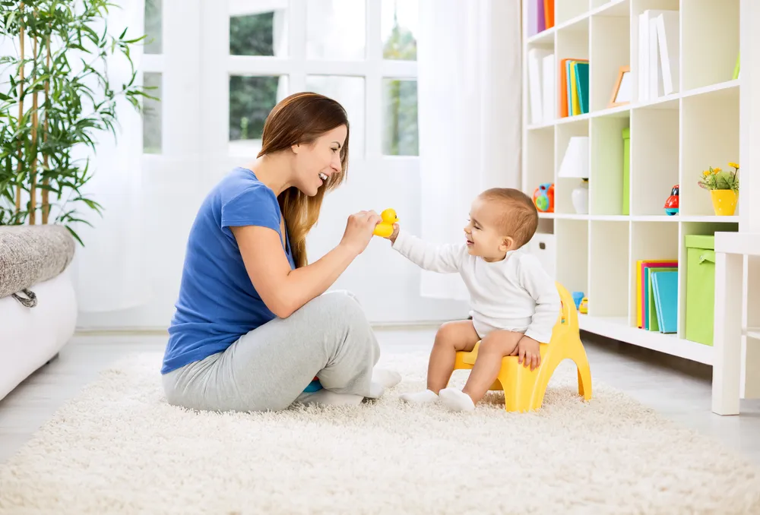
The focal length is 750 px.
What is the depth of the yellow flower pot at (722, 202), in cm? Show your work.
Endpoints: (710, 198), (738, 198)
Real span ≈ 7.6 cm
Apparent span = 738 - 710 = 28 px
Distance = focal length × real span / apparent span = 750 × 7.6 / 28 = 203.6 cm
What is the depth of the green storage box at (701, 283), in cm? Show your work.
Endpoints: (698, 234), (699, 343)
Real span ≈ 31.6 cm
Apparent span = √((699 - 698)² + (343 - 234)²) = 109 px
Distance = focal length × real span / apparent span = 750 × 31.6 / 109 = 217.4 cm
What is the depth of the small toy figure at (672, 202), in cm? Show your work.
Endpoints: (674, 185), (673, 215)
Real span ≈ 9.7 cm
Apparent span = √((674 - 673)² + (215 - 185)²) = 30 px
Distance = focal length × real span / apparent span = 750 × 9.7 / 30 = 242.5 cm
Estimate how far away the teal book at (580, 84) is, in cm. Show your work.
Endpoints: (581, 62), (582, 113)
Real span ≈ 19.7 cm
Apparent span = √((582 - 581)² + (113 - 62)²) = 51 px
Distance = focal length × real span / apparent span = 750 × 19.7 / 51 = 289.7 cm
